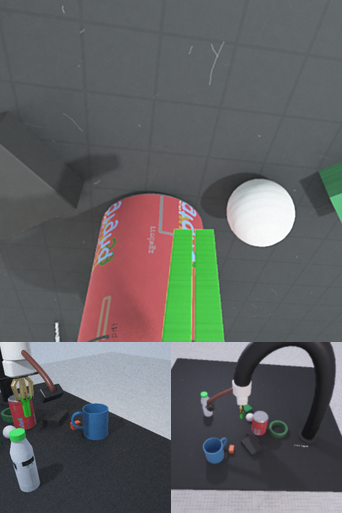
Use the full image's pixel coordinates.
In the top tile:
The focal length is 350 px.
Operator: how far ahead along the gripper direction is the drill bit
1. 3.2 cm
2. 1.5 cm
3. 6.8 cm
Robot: 3. 6.8 cm
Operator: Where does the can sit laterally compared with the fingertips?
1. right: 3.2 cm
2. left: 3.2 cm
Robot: 2. left: 3.2 cm
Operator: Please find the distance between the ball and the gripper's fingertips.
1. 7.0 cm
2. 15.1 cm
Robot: 1. 7.0 cm
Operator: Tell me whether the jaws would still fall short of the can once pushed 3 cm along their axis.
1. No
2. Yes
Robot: 1. No
